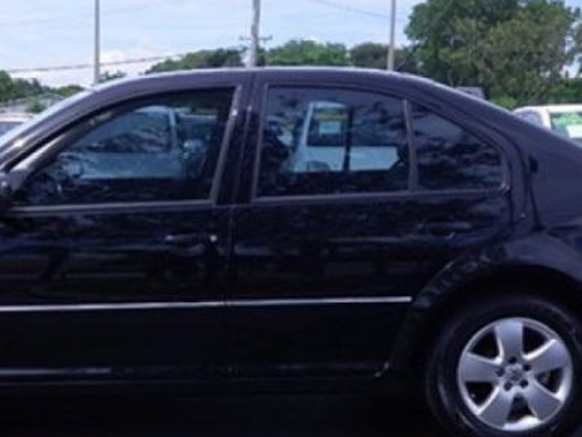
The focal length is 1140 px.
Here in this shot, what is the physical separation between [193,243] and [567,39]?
2636cm

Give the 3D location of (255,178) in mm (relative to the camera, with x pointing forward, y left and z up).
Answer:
(4905, 155, 171)

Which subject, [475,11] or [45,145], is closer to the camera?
[45,145]

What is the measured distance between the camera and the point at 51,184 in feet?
15.9

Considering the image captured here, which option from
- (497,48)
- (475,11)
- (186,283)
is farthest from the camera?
(475,11)

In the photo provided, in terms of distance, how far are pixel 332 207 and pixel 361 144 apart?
327 mm

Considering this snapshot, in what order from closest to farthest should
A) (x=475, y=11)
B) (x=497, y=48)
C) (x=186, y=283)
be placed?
1. (x=186, y=283)
2. (x=497, y=48)
3. (x=475, y=11)

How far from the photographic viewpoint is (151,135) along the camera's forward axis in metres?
4.96

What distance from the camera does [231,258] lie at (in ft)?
15.9

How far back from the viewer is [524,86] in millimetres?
30362

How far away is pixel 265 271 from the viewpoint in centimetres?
486

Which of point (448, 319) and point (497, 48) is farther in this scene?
point (497, 48)

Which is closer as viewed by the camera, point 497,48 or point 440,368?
point 440,368

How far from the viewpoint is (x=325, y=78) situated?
5.10 m

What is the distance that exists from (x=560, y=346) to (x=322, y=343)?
3.36 ft

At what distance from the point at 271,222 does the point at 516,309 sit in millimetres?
1126

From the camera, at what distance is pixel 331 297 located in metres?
4.91

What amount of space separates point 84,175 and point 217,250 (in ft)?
2.20

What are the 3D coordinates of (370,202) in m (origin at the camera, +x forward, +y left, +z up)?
(4.95, -0.34, 0.07)

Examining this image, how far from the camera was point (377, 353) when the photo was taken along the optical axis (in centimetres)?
500

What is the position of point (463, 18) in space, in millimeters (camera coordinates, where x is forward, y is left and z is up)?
(35328, -5219, 6092)

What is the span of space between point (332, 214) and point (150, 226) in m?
0.78

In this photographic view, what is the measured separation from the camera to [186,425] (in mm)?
5391
